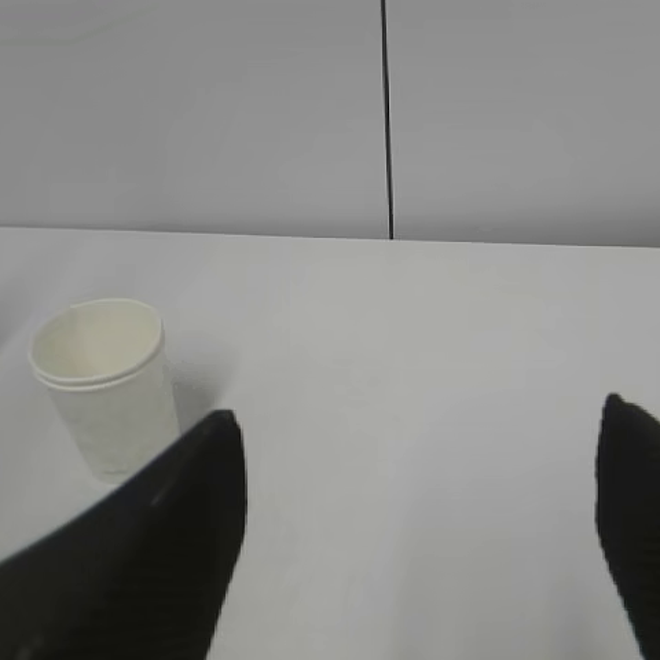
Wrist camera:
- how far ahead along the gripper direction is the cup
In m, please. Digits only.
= 0.196
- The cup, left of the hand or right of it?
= left
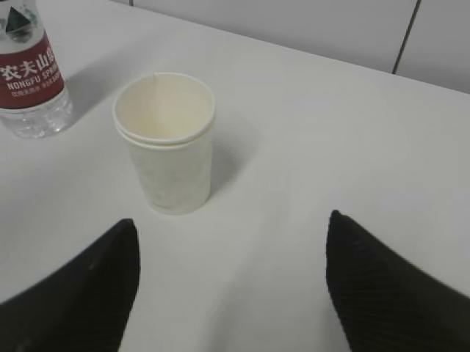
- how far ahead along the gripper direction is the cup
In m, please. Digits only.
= 0.097
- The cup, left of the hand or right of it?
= left
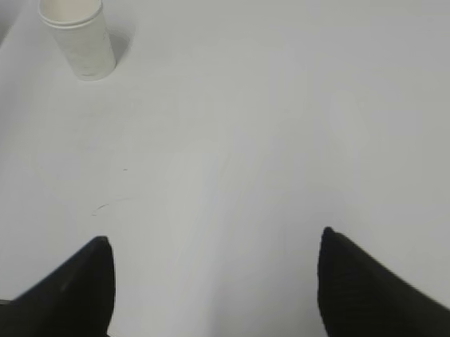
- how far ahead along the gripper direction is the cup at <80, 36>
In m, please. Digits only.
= 0.340
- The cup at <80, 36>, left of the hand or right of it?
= left
